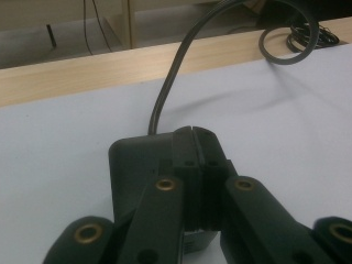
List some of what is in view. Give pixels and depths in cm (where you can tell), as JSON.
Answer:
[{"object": "wooden table strip", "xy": [62, 75], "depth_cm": 30.2}, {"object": "cable", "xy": [169, 81]}, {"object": "box", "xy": [135, 165], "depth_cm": 13.4}]

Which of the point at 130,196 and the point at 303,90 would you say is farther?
the point at 303,90

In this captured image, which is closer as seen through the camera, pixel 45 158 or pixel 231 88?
pixel 45 158

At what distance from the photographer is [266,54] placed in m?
0.32

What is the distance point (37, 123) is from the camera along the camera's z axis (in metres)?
0.22

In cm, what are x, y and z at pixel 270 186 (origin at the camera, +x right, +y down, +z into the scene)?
(7.8, 4.5, 19.9)

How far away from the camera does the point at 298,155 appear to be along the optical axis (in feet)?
0.73

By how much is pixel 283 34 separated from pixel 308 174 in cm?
27.8

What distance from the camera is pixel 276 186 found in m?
0.20

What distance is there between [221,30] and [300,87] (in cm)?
159.3

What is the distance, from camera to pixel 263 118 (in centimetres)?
24.9

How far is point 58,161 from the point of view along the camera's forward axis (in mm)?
199

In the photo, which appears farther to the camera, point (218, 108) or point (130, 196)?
point (218, 108)

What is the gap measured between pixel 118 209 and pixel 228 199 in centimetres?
4.9

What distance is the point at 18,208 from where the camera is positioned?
17.1 cm

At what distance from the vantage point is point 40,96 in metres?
0.28

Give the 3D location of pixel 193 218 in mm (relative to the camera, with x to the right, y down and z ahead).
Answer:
(6, 29, 80)

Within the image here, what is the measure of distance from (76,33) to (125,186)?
1.76m
